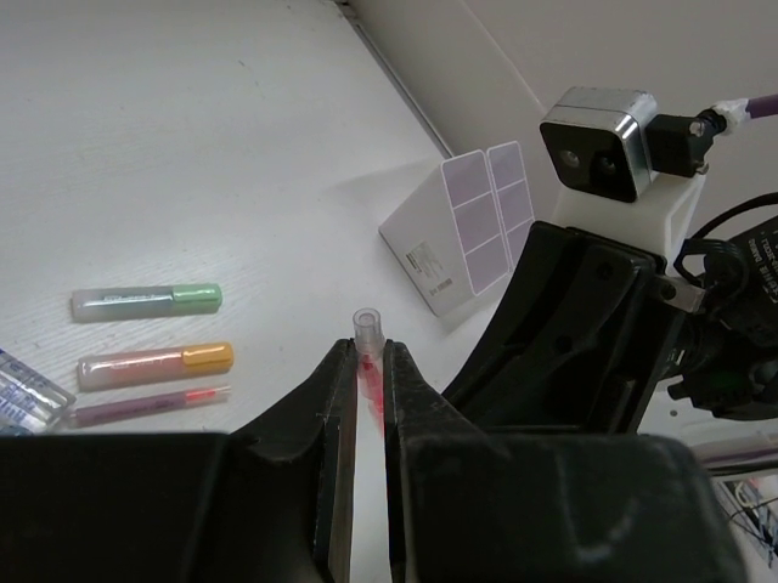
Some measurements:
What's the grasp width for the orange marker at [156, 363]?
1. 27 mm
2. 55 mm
1
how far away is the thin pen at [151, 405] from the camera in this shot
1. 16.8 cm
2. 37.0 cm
2
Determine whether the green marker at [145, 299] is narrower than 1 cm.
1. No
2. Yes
1
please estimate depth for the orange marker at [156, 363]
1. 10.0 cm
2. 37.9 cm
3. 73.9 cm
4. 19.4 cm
2
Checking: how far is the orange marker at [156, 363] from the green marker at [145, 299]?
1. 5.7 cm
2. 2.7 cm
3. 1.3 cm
1
